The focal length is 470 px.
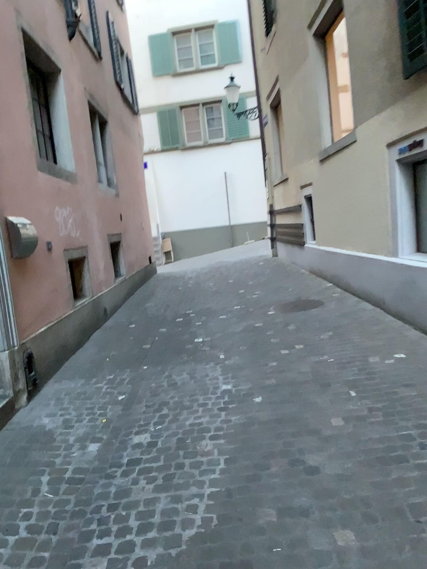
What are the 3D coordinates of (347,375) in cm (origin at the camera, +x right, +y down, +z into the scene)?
(103, 75, 363)

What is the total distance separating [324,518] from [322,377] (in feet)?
5.33

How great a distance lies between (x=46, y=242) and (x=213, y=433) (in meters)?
2.72

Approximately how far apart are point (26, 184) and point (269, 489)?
3278 mm

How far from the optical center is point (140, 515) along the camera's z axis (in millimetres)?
2281

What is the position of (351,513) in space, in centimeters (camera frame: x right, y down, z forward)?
(62, 105, 210)

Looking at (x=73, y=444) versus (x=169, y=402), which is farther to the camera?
(x=169, y=402)

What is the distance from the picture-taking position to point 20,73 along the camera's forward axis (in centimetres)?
435

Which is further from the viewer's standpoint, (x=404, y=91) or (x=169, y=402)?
(x=404, y=91)

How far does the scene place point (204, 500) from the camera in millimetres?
2336

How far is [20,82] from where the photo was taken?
14.1 feet

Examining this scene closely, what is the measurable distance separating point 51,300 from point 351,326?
3063 millimetres

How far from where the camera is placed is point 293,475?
2443mm

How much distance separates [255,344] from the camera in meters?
4.77

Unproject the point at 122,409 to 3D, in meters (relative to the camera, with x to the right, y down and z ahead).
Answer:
(-0.68, 0.98, 3.55)

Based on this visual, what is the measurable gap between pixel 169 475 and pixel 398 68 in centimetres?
390

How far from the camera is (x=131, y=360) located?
4.78 meters

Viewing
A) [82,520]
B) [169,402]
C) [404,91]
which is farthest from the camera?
[404,91]

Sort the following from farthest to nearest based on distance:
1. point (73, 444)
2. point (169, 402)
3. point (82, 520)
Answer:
point (169, 402) > point (73, 444) > point (82, 520)

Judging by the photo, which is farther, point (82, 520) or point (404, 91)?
point (404, 91)

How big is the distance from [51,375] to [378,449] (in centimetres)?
300

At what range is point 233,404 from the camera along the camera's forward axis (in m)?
3.40

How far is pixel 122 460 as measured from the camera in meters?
2.80
